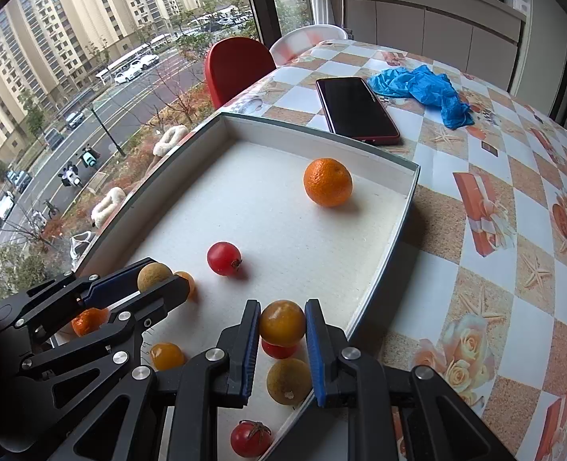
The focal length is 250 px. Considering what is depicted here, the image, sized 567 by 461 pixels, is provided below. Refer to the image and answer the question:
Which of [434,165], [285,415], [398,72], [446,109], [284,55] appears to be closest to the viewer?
[285,415]

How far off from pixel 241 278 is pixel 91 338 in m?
0.110

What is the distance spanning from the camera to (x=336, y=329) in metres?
0.094

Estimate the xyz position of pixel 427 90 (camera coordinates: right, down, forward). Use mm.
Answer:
(194, -193, 252)

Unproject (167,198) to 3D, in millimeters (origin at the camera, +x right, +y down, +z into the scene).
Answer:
(-118, -34, 230)

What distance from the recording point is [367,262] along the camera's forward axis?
0.164 meters

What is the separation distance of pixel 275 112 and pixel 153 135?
2.187 m

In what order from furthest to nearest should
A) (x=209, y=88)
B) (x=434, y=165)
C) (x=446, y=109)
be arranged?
(x=209, y=88)
(x=446, y=109)
(x=434, y=165)

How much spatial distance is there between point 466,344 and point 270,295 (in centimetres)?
14.5

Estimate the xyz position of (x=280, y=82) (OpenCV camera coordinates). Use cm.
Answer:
(-0.4, -23.2, 33.4)

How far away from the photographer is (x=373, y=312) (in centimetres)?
14.7

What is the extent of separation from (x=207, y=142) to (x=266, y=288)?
173mm

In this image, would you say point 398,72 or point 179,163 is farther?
point 398,72

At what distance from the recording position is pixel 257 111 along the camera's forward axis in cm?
29.4

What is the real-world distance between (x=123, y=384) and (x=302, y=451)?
0.387 feet

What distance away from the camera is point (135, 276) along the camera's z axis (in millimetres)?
139

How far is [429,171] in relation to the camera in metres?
0.204

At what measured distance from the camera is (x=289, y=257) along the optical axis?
0.174m

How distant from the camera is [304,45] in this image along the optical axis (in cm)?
102.9

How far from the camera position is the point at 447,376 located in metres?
0.112

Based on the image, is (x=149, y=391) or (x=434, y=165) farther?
(x=434, y=165)

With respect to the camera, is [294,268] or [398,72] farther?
[398,72]

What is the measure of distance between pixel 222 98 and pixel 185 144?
2.251ft
